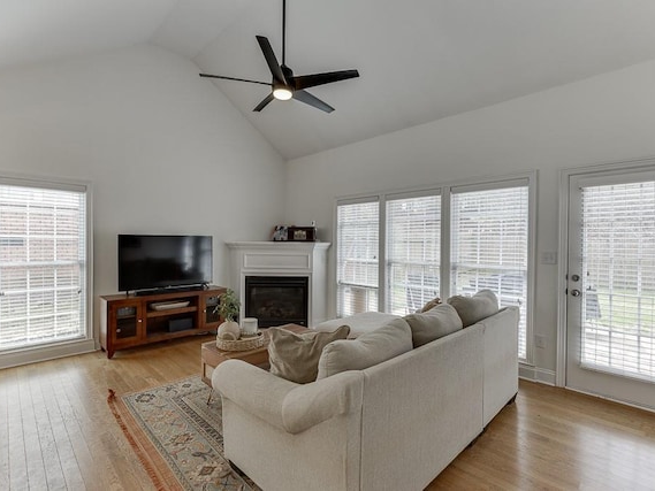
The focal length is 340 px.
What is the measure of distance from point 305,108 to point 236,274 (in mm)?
2690

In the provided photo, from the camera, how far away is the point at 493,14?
295 centimetres

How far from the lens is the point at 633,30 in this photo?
2731mm

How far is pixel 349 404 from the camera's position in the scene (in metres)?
1.39

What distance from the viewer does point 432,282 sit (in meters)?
4.29

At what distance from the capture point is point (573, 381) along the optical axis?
10.8 ft

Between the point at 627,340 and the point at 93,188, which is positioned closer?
the point at 627,340

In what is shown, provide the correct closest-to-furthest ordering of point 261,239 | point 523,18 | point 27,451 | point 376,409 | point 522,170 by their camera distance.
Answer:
point 376,409 → point 27,451 → point 523,18 → point 522,170 → point 261,239

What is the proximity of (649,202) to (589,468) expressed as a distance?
2140mm

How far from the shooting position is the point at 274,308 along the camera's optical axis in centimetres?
537

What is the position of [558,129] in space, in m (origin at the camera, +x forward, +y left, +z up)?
(3.34, -2.19, 1.10)

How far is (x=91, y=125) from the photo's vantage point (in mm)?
4156

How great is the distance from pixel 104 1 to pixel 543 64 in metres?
4.01

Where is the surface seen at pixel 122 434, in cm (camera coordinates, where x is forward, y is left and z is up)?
(246, 149, -137)

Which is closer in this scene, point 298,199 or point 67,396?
point 67,396

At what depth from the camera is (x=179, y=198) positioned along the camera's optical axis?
4.93m

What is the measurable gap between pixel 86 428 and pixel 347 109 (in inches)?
169

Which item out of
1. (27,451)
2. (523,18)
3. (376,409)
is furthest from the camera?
(523,18)

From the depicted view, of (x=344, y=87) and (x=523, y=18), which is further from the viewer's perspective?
(x=344, y=87)

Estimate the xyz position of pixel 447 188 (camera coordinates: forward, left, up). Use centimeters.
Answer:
(409, -140, 68)

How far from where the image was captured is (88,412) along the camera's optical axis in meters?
2.75

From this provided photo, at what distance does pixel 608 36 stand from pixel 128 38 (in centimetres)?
497

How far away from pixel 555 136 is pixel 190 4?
413cm
